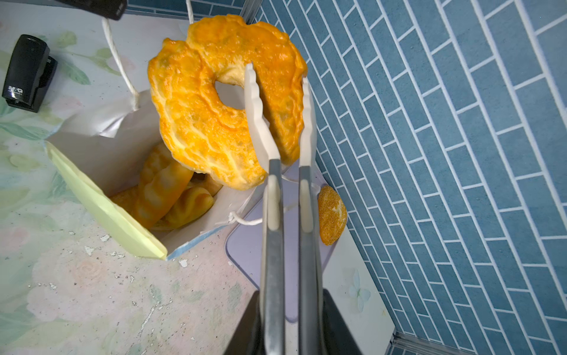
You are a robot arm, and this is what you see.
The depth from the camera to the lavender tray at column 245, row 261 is 473 millimeters.
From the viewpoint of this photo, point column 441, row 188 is 478 millimeters away.
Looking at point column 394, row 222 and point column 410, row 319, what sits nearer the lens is point column 394, row 222.
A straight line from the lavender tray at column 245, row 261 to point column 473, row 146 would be 550 millimeters long.
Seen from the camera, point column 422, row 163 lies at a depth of 485 millimeters.
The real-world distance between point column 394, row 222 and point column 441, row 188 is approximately 159 millimeters.
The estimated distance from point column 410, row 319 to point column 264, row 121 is 858 millimeters.
